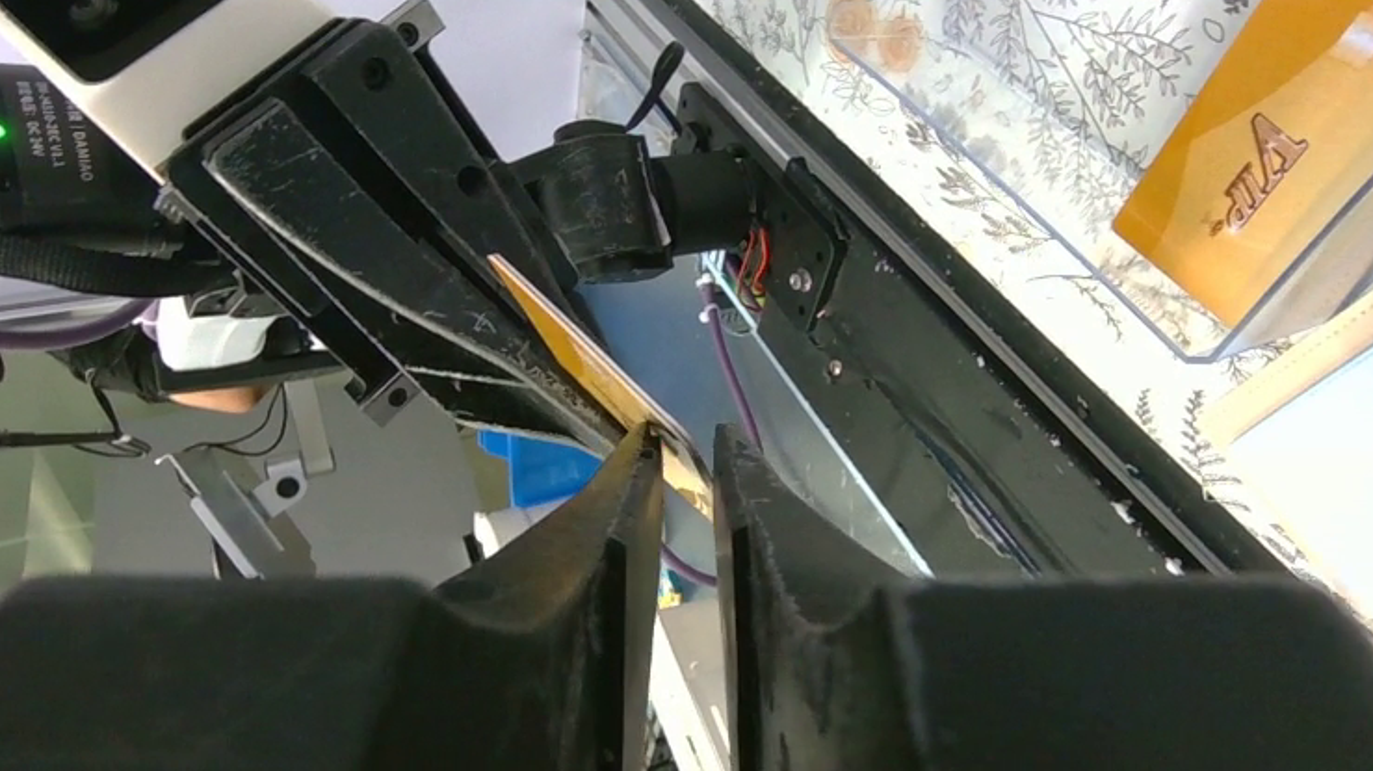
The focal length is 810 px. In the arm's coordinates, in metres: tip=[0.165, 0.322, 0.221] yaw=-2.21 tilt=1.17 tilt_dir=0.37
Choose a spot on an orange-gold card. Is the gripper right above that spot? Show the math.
Orange-gold card: at (1342, 67)
Going straight down, the gripper lands at: (1252, 302)
Offset right in the picture ≈ 0.007 m
Offset up in the picture ≈ 0.063 m
Picture right, in the arm's axes = (cos(yaw), sin(yaw)) = (cos(-2.21), sin(-2.21)) = (-0.597, -0.803)
Picture up, in the arm's axes = (-sin(yaw), cos(yaw)) = (0.803, -0.597)
Move = offset right · picture right + offset up · picture up = 0.007 · (-0.597, -0.803) + 0.063 · (0.803, -0.597) = (0.046, -0.043) m
Target = tip + move = (0.165, 0.322) + (0.046, -0.043) = (0.211, 0.279) m
Length of the move = √(0.046² + (-0.043)²) = 0.063 m
Lined up (within 0.02 m)? 0.063 ≥ 0.02, so no
